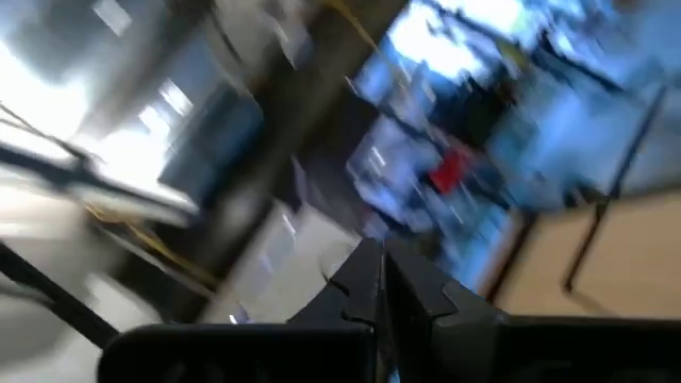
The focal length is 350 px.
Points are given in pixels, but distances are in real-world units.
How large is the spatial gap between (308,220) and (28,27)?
199.3cm

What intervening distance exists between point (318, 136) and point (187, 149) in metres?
1.047

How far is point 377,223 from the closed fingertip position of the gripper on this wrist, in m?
2.547

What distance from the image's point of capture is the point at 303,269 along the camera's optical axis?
8.920ft

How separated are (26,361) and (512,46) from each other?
3.730m

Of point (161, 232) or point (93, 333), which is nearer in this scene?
point (93, 333)

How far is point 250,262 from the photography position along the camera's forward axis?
9.169ft

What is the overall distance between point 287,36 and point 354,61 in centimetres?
60.7

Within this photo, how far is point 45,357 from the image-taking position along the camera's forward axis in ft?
6.423

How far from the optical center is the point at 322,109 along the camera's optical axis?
281.4 centimetres

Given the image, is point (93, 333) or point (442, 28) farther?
point (442, 28)

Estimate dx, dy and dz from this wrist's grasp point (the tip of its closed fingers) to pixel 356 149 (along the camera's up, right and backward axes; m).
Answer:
(0.363, 0.072, -2.620)

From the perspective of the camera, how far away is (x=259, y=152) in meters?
2.858

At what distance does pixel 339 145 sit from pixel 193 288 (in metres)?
1.683

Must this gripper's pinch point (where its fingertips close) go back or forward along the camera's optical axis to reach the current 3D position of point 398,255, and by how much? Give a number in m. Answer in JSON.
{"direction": "back", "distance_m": 0.021}

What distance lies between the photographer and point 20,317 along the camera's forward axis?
185.7 centimetres

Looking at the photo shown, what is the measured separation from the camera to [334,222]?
269.9cm

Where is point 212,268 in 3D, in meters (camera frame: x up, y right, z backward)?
(-0.621, -1.104, -2.826)

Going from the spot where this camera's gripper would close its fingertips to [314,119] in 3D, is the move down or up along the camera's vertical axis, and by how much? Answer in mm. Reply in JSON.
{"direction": "up", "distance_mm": 618}

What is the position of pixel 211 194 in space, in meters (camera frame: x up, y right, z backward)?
(-0.009, -1.126, -2.863)

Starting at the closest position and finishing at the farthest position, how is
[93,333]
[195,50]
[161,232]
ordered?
1. [93,333]
2. [195,50]
3. [161,232]

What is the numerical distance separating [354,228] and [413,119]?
3.124ft

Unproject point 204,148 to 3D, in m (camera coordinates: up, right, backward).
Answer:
(0.361, -1.145, -2.778)

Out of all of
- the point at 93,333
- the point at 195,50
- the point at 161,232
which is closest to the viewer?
the point at 93,333

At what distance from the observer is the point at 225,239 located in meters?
2.834

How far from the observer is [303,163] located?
9.169ft
